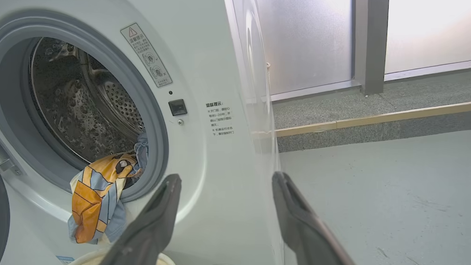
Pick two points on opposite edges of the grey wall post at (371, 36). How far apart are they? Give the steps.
Actual size ≈ 14.0 cm
Opposite edges: (354, 36), (386, 36)
Size in pixels = 386 - 354 = 32 px
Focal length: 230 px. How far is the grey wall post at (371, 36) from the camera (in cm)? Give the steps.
Depth = focal length × actual size / size in pixels = 230 × 14.0 / 32 = 100.6 cm
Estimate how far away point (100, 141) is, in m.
0.69
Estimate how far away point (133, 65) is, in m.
0.31
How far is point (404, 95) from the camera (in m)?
1.00
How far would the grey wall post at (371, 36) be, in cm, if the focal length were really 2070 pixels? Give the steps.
Depth = focal length × actual size / size in pixels = 2070 × 14.0 / 32 = 905.6 cm
